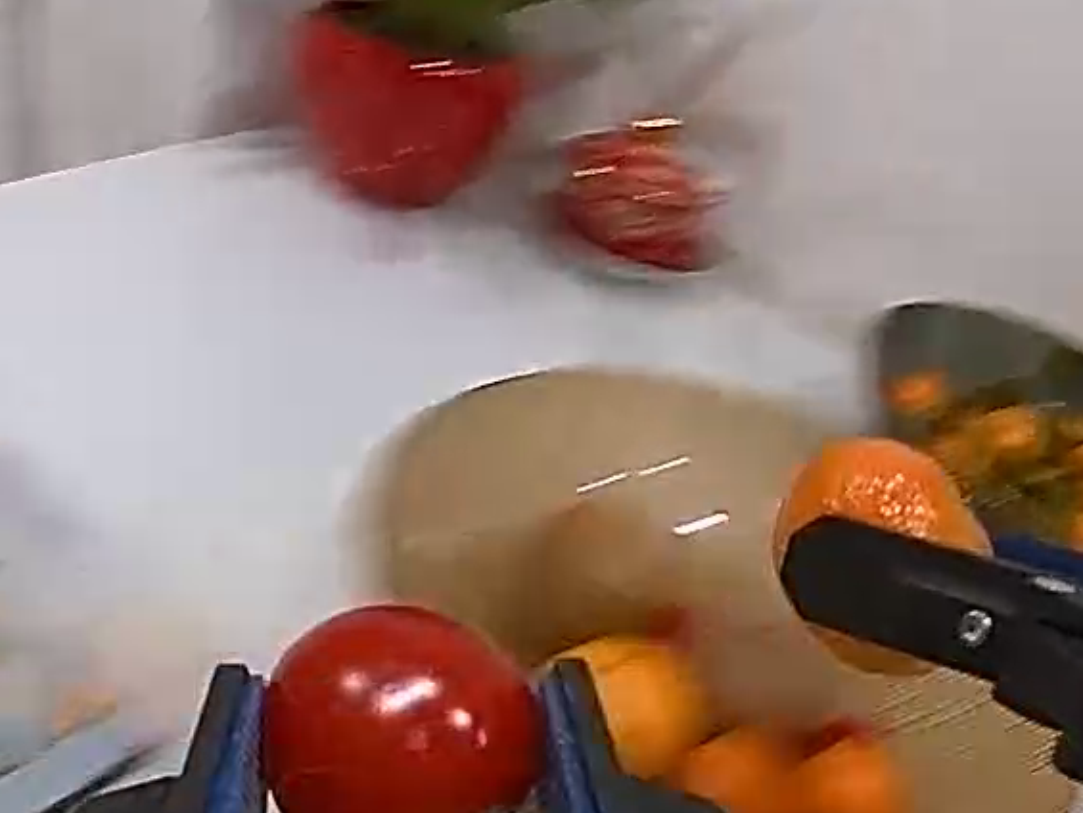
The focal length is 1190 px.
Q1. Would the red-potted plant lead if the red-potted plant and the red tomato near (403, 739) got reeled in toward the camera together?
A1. No

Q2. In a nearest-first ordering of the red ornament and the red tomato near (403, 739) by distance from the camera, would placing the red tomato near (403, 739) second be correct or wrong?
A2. Wrong

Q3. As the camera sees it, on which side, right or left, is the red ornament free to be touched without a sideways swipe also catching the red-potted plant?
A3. Right

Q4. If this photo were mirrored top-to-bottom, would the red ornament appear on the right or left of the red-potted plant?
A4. Right

